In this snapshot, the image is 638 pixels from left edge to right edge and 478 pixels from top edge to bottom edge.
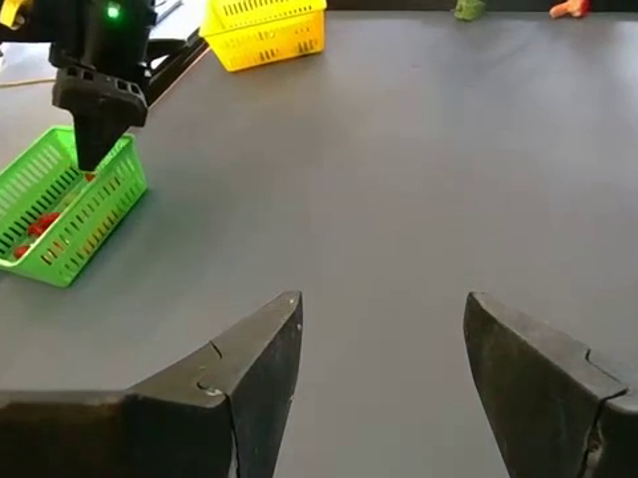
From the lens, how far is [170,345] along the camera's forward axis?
32.3cm

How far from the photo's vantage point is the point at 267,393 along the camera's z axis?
0.083 m

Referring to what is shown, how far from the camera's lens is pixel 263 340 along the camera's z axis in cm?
8.0

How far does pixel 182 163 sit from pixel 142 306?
0.174m

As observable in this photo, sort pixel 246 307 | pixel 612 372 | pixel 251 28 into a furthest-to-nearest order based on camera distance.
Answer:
pixel 251 28 > pixel 246 307 > pixel 612 372

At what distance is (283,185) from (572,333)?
26.7 centimetres

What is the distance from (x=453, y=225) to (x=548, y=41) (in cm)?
28.6

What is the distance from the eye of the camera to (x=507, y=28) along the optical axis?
1.638ft

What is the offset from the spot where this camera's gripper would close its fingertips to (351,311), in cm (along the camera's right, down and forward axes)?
(0.8, 3.2, 19.9)

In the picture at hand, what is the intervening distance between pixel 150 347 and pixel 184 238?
10.6 centimetres

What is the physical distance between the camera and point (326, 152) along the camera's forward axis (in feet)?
1.403

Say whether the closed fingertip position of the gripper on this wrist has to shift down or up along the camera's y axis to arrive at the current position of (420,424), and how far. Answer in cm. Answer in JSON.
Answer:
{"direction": "down", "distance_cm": 8.9}

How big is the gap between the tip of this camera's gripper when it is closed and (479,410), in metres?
0.178

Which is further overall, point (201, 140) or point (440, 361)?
point (201, 140)

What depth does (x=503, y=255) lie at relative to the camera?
0.310 meters

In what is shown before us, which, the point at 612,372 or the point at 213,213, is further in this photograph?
the point at 213,213

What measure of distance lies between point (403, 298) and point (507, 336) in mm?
227

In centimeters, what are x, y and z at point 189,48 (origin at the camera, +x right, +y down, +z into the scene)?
(-18.0, -26.5, 60.8)

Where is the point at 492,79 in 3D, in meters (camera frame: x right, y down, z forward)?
(0.183, -0.169, 0.444)

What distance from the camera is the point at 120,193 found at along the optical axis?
1.357 feet

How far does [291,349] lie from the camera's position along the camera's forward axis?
10.2cm

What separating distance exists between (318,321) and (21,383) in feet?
0.752

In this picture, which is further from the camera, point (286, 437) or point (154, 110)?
point (154, 110)

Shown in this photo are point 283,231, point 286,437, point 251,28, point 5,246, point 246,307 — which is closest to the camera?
point 286,437

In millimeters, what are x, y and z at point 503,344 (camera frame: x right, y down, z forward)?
(36, 21, 83)

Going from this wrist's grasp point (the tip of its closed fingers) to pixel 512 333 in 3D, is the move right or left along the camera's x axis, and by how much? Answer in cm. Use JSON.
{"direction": "right", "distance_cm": 2.1}

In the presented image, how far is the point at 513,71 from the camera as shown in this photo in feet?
1.464
